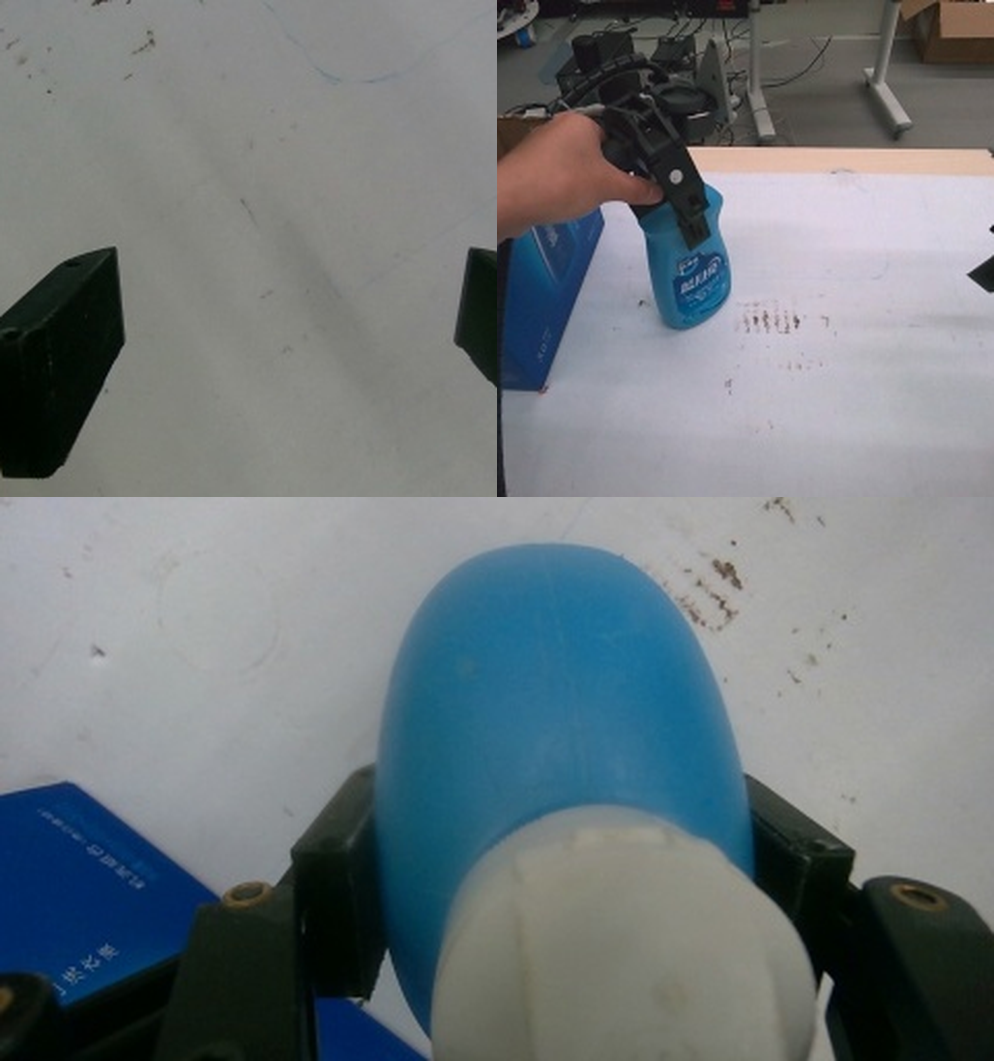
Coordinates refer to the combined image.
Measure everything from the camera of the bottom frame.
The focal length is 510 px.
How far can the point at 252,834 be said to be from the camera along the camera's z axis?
22.8 centimetres

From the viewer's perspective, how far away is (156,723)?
0.218 metres

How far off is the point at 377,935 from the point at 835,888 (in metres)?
0.071

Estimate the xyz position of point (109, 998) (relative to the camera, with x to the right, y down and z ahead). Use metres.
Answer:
(-0.049, 0.028, 0.064)

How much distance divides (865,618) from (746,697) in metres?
0.061

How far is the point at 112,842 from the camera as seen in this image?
21.0cm

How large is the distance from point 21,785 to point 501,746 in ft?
0.844

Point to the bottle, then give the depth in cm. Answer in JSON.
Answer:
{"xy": [564, 709], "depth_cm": 7.3}

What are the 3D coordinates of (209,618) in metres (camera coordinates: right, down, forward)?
(-0.120, -0.067, 0.210)

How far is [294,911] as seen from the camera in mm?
69

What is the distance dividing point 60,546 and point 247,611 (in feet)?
0.251

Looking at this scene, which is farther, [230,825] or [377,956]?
[230,825]

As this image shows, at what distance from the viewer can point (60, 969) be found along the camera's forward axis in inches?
6.09

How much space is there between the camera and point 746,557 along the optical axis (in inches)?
8.40

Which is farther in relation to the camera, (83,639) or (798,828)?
(83,639)

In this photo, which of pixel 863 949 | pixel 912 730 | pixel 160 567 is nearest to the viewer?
pixel 863 949

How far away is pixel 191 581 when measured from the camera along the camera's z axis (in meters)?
0.208

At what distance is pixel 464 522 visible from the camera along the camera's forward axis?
0.678ft
